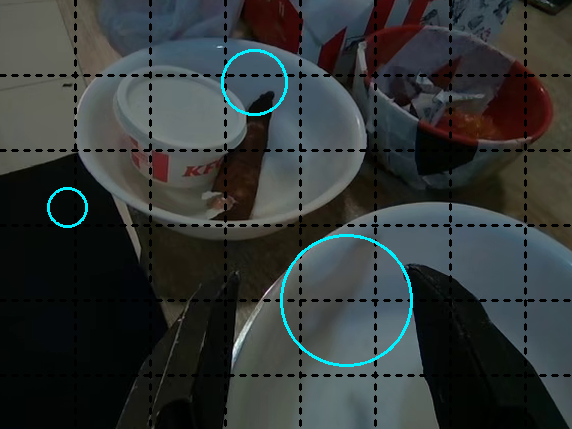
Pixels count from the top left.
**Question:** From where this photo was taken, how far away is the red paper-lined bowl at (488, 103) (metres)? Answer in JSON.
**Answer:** {"answer_m": 0.282}

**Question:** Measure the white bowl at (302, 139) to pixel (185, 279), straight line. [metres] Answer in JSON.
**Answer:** {"answer_m": 0.110}

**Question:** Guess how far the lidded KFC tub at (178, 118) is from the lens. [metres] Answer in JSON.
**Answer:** {"answer_m": 0.202}

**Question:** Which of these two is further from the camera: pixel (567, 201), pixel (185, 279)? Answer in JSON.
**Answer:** {"answer": "pixel (567, 201)"}

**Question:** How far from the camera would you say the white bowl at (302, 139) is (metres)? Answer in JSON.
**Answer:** {"answer_m": 0.252}

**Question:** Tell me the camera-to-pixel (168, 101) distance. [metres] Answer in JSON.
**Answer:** {"answer_m": 0.207}

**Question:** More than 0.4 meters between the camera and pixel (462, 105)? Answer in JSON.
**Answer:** {"answer": false}

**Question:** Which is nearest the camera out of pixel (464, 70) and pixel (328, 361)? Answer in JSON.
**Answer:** {"answer": "pixel (328, 361)"}

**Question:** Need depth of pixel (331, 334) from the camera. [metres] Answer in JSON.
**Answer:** {"answer_m": 0.166}

